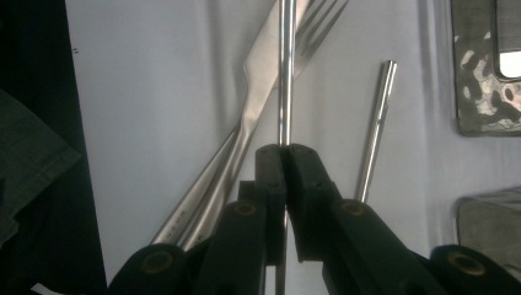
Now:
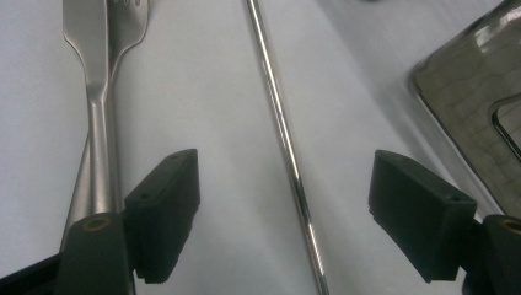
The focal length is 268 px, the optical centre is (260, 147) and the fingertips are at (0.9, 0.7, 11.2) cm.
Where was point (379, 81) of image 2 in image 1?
[435, 196]
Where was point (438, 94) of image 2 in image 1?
[470, 228]
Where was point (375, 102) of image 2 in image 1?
[425, 210]
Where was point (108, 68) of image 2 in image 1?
[268, 97]
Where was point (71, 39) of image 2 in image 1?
[248, 68]
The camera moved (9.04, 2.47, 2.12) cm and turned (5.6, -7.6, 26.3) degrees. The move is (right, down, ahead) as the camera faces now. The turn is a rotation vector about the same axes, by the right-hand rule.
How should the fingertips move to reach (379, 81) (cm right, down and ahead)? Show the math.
Same point in image 1: (435, 196)
Lens distortion: small
With the camera's turn undone = (435, 196) rotated by (-5.6, 7.6, -26.3) degrees = (502, 128)
Shift in x = 502 - 379 = 123 px
Pixels from centre = 502 - 260 = 242 px
Depth = (focal length * move right - pixels from centre * move ahead) / shift = (268 * 9.04 - 242 * 2.12) / 123 = (2422.72 - 513.04) / 123 = 1909.68 / 123 = 15.5 cm
Right of the camera = (x - centre x) * depth / focal length = (379 - 260) * 15.5 / 268 = 6.9 cm
Down from the camera = (y - centre y) * depth / focal length = (81 - 147) * 15.5 / 268 = -3.8 cm
From the fingertips = (right, down, depth) - fingertips = (6.9, -3.8, 15.5) - (0.9, 0.7, 11.2) = (6.0, -4.5, 4.3) cm
Between the fingers? no
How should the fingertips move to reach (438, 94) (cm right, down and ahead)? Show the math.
Same point in image 1: (470, 228)
Lens distortion: small
With the camera's turn undone = (470, 228) rotated by (-5.6, 7.6, -26.3) degrees = (562, 142)
Shift in x = 562 - 438 = 124 px
Pixels from centre = 562 - 260 = 302 px
Depth = (focal length * move right - pixels from centre * move ahead) / shift = (268 * 9.04 - 302 * 2.12) / 124 = (2422.72 - 640.24) / 124 = 1782.48 / 124 = 14.4 cm
Right of the camera = (x - centre x) * depth / focal length = (438 - 260) * 14.4 / 268 = 9.6 cm
Down from the camera = (y - centre y) * depth / focal length = (94 - 147) * 14.4 / 268 = -2.8 cm
From the fingertips = (right, down, depth) - fingertips = (9.6, -2.8, 14.4) - (0.9, 0.7, 11.2) = (8.7, -3.5, 3.2) cm
Between the fingers? no
